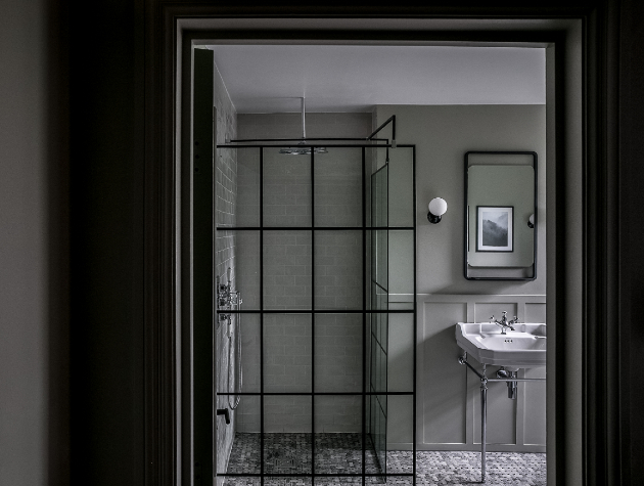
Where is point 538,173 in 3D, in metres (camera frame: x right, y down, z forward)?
(1.49, -0.48, 3.29)

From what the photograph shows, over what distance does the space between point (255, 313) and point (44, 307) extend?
1.38 meters

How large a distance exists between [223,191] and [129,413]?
136cm

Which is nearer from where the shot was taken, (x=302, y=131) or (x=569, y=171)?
(x=569, y=171)

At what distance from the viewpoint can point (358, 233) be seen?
7.63ft

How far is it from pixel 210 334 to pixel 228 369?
1.14 meters

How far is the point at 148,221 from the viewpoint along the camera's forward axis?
1.00 metres

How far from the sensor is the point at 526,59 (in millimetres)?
2461

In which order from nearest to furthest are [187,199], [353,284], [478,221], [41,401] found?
[41,401] < [187,199] < [353,284] < [478,221]

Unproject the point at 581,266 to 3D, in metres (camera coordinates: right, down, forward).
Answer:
(0.55, 0.05, 1.02)

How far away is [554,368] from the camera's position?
1101 mm

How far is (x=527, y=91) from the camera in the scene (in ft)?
9.85

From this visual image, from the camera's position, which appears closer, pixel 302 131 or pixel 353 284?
pixel 353 284

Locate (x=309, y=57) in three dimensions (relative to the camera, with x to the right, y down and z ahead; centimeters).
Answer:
(-6, -93, 241)

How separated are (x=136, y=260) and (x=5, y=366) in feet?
0.99

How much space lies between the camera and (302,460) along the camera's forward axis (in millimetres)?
2332

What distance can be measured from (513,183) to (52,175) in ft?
9.77

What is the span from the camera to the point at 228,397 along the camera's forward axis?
7.36 feet

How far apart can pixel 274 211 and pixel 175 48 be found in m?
1.30

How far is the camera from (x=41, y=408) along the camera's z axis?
0.90 metres

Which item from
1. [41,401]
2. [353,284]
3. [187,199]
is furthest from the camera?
[353,284]

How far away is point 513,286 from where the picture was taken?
3283mm

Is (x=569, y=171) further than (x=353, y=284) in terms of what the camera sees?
No
